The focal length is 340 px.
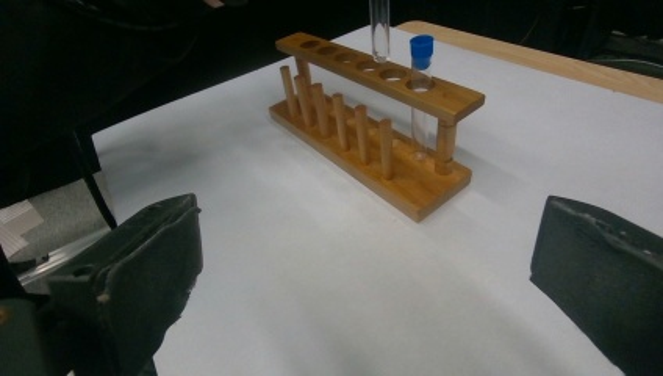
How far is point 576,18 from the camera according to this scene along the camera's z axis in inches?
53.42

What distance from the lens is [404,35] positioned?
0.568 m

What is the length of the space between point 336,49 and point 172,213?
0.995 feet

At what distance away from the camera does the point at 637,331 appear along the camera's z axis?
6.1 cm

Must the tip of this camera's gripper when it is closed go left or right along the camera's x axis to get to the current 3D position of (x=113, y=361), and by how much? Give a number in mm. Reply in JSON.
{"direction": "left", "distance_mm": 45}

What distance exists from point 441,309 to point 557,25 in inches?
62.54

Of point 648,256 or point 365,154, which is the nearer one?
point 648,256

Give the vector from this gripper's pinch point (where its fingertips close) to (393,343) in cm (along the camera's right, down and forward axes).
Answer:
(2.9, 8.9, 9.4)

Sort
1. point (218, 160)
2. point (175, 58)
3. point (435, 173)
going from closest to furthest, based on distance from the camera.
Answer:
point (435, 173)
point (175, 58)
point (218, 160)

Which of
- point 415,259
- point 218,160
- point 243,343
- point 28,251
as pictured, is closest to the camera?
point 243,343

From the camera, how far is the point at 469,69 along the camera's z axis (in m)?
0.450

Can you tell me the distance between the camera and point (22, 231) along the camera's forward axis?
4.361ft

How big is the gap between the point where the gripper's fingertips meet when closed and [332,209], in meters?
0.185

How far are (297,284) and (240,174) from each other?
150 millimetres

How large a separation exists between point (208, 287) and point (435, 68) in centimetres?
39.6

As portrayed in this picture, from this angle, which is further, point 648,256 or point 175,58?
point 175,58

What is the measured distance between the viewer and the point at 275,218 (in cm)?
29.8

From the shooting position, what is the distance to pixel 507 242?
249mm

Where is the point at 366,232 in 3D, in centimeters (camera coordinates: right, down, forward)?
(2.9, 3.6, 27.3)

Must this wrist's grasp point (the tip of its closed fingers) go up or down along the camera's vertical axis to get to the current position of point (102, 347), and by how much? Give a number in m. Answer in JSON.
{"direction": "down", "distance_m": 0.020}

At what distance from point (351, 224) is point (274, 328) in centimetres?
10.0

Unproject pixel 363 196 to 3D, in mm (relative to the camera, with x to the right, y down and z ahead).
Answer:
(29, 8, 303)

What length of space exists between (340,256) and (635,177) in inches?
9.88

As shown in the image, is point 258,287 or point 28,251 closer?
point 258,287

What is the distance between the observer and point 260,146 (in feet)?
1.258

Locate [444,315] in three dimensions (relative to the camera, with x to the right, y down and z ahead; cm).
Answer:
(7.2, 8.1, 21.5)

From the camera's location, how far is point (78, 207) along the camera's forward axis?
1433 millimetres
